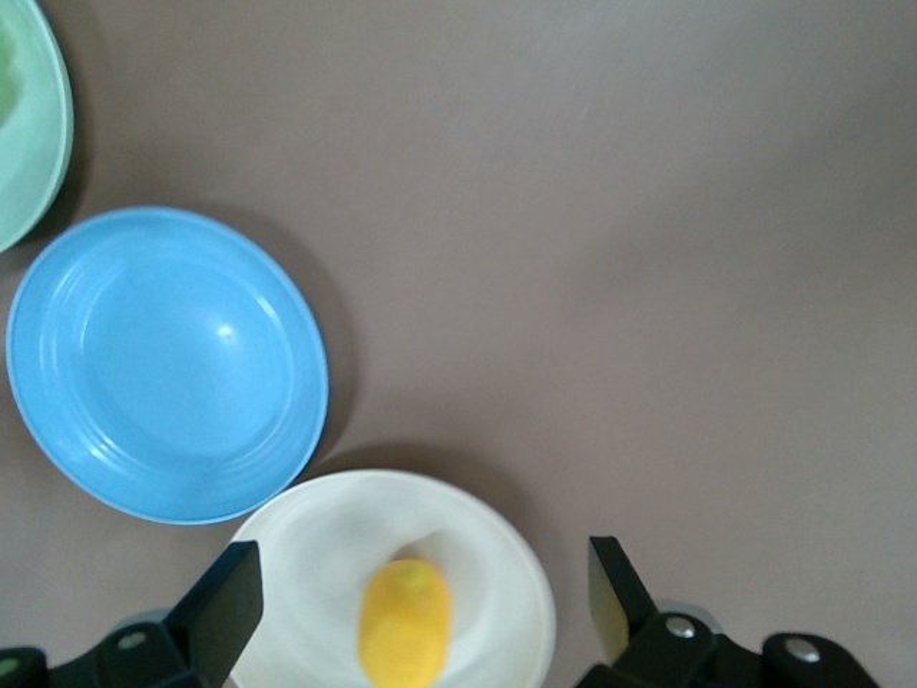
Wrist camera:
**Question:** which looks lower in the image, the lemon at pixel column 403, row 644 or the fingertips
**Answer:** the lemon at pixel column 403, row 644

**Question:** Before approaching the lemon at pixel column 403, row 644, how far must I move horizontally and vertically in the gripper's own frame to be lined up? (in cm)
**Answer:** left: 2.2; down: 13.1

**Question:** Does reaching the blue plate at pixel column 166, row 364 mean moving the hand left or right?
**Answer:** left

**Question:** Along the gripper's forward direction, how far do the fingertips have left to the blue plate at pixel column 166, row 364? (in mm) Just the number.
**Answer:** 186

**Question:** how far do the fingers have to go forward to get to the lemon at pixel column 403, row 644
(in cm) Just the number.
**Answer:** 14.3

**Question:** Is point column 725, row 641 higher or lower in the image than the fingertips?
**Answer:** lower

